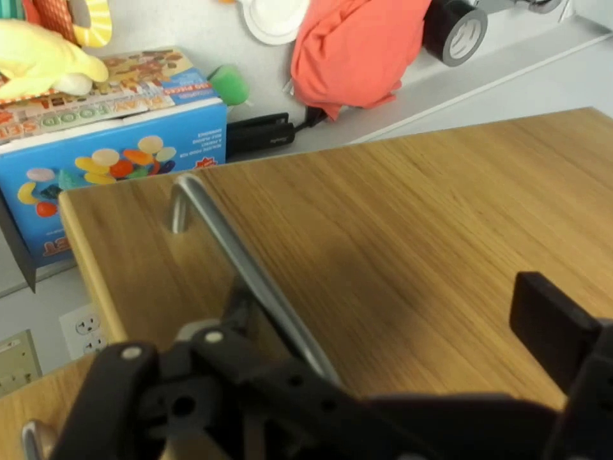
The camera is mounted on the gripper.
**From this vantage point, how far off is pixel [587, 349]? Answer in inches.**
4.8 inches

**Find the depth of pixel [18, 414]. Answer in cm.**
24.6 centimetres

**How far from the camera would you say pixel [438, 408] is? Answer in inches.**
3.7 inches

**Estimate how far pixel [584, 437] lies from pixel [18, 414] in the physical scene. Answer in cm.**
26.9 centimetres

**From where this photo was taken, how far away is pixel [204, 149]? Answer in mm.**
625 millimetres

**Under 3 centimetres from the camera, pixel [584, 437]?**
no

